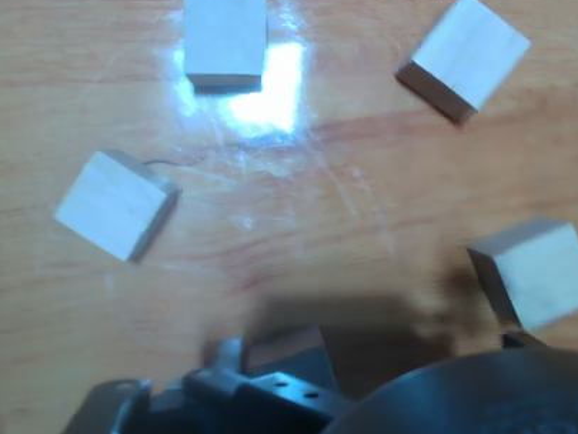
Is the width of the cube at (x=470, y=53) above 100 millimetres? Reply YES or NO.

NO

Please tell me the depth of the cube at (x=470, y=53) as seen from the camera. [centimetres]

around 37.7 centimetres

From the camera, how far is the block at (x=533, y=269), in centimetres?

around 38.0 centimetres

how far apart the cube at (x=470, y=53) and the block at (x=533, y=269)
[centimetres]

around 13.1 centimetres

